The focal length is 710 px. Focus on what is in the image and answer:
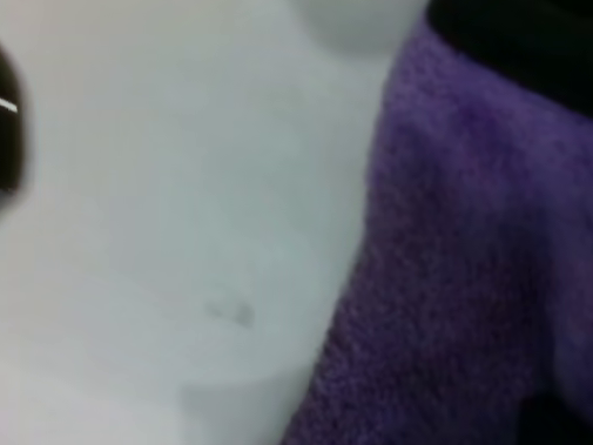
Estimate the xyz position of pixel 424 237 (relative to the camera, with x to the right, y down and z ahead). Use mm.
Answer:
(22, 3, 124)

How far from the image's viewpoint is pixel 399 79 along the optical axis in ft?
0.394

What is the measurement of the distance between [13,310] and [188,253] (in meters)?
0.035

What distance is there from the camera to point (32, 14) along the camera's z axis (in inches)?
4.72

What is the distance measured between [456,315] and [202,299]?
4.6 centimetres

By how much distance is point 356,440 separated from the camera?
12.9 centimetres

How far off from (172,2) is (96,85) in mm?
19

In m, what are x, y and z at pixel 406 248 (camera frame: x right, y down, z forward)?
(0.019, 0.005, 0.125)

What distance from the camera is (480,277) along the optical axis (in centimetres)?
12.5

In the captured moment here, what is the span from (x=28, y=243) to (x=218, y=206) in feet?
0.115

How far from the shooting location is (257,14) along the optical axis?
11.8 centimetres

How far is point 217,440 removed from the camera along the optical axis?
13.7 centimetres

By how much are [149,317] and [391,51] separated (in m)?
0.064

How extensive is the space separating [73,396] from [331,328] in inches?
2.02

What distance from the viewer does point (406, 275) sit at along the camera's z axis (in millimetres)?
125

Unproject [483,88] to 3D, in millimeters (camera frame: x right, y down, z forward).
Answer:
(31, -23, 121)

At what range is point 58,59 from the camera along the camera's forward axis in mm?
121

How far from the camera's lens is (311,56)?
0.119m
